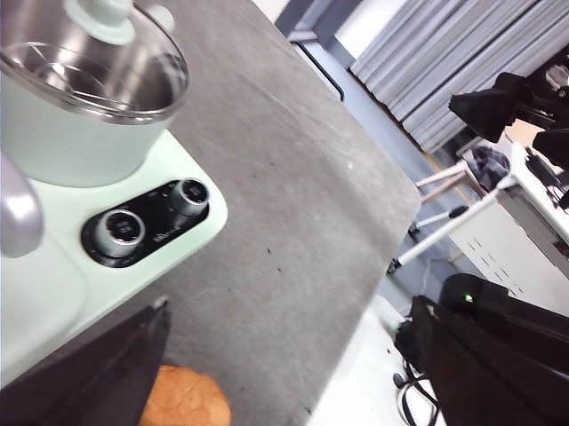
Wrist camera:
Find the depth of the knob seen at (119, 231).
12 inches.
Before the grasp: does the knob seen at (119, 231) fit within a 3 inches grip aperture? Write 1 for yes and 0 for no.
1
